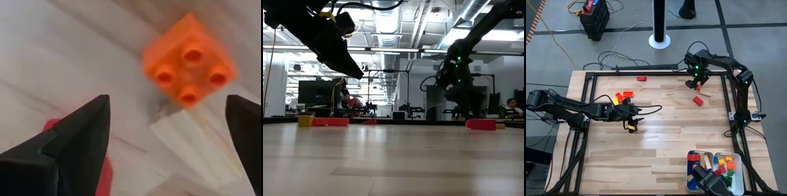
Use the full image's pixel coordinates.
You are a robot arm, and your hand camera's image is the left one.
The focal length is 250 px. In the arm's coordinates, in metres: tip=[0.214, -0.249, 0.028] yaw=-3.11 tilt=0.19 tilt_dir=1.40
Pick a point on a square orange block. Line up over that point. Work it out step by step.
Square orange block: pixel (188, 68)
Where the gripper would land: (172, 95)
Gap right in the picture ≈ 0.006 m
Gap up in the picture ≈ 0.015 m
Picture right, in the arm's axes = (cos(yaw), sin(yaw)) = (cos(-3.11), sin(-3.11)) = (-1.000, -0.032)
Picture up, in the arm's axes = (-sin(yaw), cos(yaw)) = (0.032, -1.000)
Move = gap right × picture right + gap up × picture up = 0.006 × (-1.000, -0.032) + 0.015 × (0.032, -1.000) = (-0.006, -0.015) m
Target = tip + move = (0.214, -0.249) + (-0.006, -0.015) = (0.208, -0.264) m
Distance to move = √((-0.006)² + (-0.015)²) = 0.016 m
Lined up already (within 0.02 m)? 0.016 < 0.02, so yes
